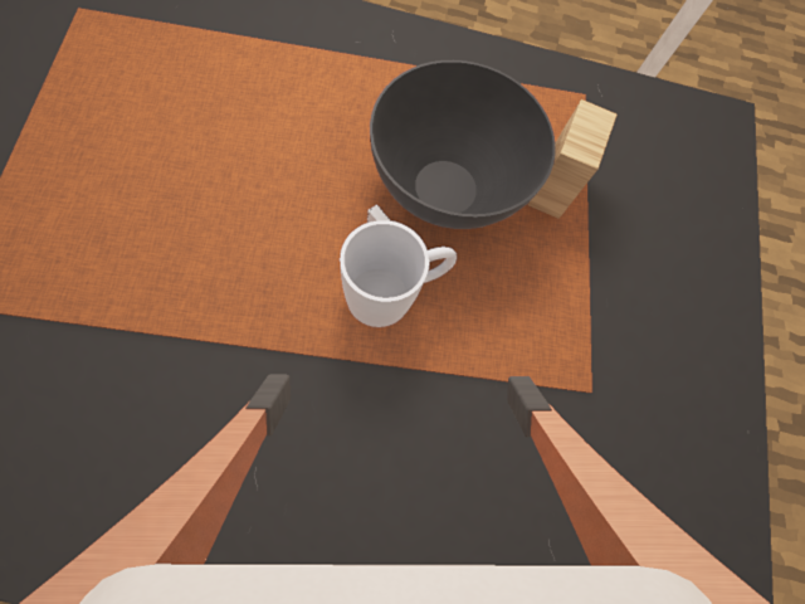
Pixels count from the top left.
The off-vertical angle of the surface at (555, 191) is 0°.
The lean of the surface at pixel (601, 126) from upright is 90°.
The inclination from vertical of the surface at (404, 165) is 44°.
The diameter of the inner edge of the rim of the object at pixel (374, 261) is 7 centimetres.
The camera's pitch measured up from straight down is 21°.
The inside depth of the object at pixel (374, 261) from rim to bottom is 9 centimetres.
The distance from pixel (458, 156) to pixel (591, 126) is 15 centimetres.
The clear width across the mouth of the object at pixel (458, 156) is 18 centimetres.
